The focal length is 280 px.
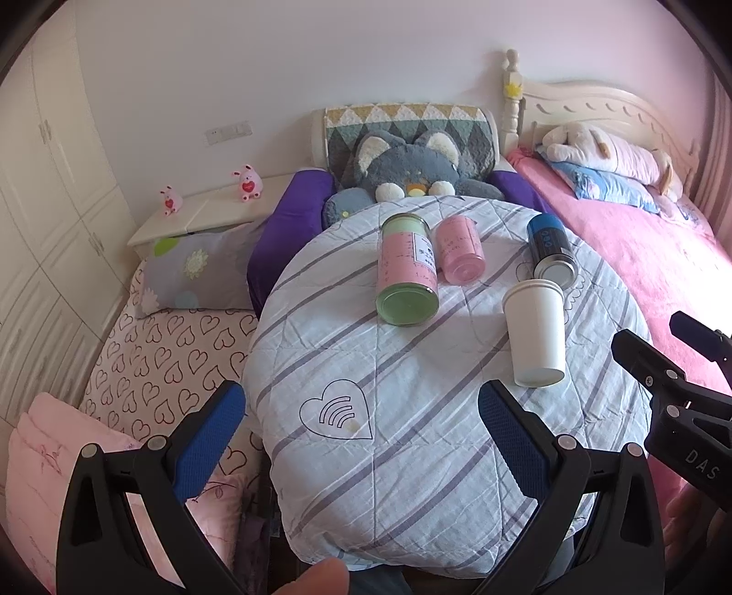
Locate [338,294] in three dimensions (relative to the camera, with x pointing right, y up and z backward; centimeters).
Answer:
(-2.6, 0.9, -35.0)

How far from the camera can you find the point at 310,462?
0.218 metres

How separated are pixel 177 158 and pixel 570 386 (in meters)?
1.767

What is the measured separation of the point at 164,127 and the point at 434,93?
1360 millimetres

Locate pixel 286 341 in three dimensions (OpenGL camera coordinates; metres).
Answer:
(-0.083, -0.045, -0.308)

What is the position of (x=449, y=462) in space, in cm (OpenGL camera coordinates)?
(7.6, -13.8, -20.4)

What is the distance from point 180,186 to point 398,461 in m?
1.705

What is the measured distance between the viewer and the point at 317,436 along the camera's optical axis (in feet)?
0.763

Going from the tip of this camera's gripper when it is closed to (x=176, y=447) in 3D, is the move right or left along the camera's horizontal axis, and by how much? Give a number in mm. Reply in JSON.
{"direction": "left", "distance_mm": 54}

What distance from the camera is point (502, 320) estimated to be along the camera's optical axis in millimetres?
300

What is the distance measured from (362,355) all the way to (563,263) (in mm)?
270

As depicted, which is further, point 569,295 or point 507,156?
point 507,156

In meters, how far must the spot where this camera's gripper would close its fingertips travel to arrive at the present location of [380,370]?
0.149

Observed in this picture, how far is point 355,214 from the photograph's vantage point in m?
0.477

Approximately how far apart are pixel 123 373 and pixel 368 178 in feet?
3.922

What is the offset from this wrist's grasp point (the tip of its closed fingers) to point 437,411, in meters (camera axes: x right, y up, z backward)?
(0.071, -0.066, -0.108)

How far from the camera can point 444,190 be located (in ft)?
2.836

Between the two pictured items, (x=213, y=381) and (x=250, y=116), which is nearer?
(x=213, y=381)

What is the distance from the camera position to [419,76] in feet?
2.899

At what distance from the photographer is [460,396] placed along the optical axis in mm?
245

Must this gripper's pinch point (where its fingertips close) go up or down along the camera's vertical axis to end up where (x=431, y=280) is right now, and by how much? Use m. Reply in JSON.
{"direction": "up", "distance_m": 0.056}

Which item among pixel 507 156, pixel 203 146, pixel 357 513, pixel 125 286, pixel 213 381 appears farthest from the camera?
pixel 125 286

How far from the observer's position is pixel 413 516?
0.581ft

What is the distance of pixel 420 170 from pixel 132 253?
1.800 meters

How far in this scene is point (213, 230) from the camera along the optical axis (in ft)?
3.500

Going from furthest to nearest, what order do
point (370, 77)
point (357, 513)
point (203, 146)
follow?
point (203, 146) → point (370, 77) → point (357, 513)

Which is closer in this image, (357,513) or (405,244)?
(357,513)
